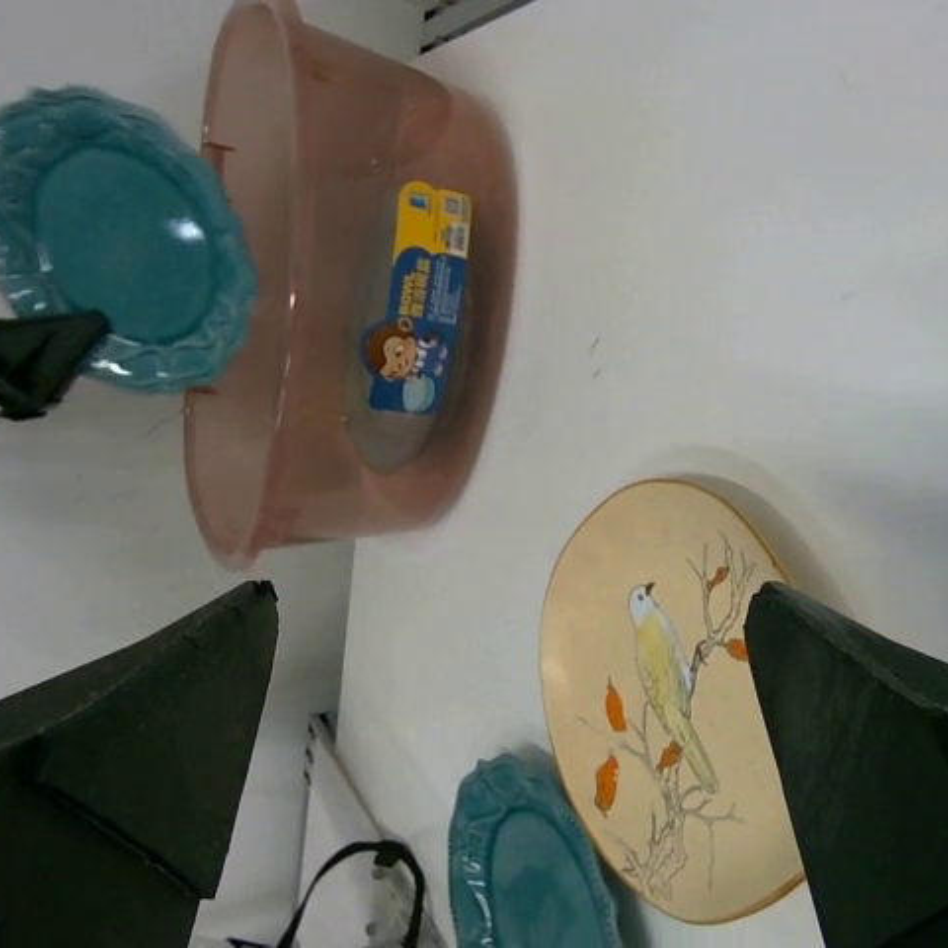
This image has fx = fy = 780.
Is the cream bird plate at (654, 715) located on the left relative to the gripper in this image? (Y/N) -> N.
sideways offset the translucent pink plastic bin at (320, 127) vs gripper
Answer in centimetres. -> 10.9 centimetres to the left.
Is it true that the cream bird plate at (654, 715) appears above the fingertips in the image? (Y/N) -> N.
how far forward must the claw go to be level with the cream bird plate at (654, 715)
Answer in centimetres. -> 8.7 centimetres.
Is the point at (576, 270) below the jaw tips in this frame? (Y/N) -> N.
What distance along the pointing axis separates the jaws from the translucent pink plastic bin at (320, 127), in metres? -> 0.355 metres.
